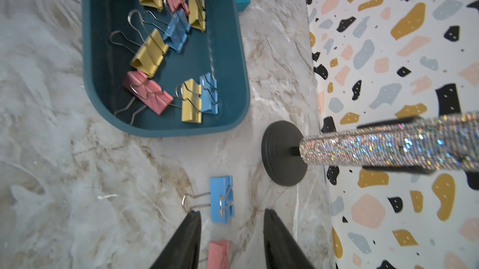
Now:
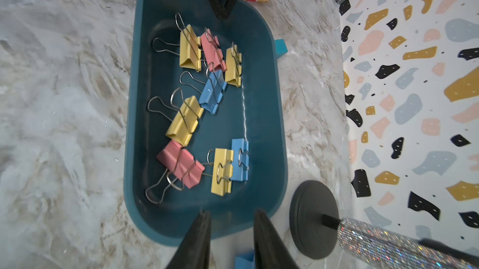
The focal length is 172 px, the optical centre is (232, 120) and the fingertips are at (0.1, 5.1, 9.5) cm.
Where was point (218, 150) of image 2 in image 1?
[185, 82]
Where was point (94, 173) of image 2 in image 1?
[58, 96]
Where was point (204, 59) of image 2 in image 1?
[166, 2]
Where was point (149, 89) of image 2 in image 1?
[108, 22]
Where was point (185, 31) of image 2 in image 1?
out of view
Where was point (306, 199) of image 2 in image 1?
[275, 136]
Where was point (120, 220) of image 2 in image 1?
[91, 140]
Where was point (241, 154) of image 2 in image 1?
[209, 90]
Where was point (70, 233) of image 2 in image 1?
[38, 146]
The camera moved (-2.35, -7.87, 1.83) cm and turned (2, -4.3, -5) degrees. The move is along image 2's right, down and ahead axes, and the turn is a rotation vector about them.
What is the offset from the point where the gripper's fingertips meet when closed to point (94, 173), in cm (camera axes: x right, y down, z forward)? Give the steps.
In image 1: (58, 96)
Lens distortion: small
Without the rotation = (58, 96) rotated by (-2, 4.3, 5) degrees = (85, 90)
Shift in y = 90 − 173 = -83 px
Pixels from centre = 90 − 120 = -30 px
Depth = (focal length × move down − pixels from centre × move ahead) ÷ shift = (172 × (-7.87) − (-30) × 1.83) ÷ (-83) = (-1353.64 − (-54.9)) ÷ (-83) = -1298.74 ÷ (-83) = 15.6 cm
Right of the camera ≈ -12.6 cm
Down from the camera ≈ 4.6 cm
From the fingertips = (right, down, depth) − fingertips = (-12.6, 4.6, 15.6) − (0.1, 5.1, 9.5) = (-12.7, -0.5, 6.1) cm
Between the fingers? no
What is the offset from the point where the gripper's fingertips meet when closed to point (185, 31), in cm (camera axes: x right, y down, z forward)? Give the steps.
In image 1: out of view, so can't triangulate
Depth ≈ 22.2 cm
Right of the camera ≈ -6.1 cm
Down from the camera ≈ -10.7 cm
From the fingertips = (right, down, depth) − fingertips = (-6.1, -10.7, 22.2) − (0.1, 5.1, 9.5) = (-6.2, -15.8, 12.7) cm
Between the fingers? no
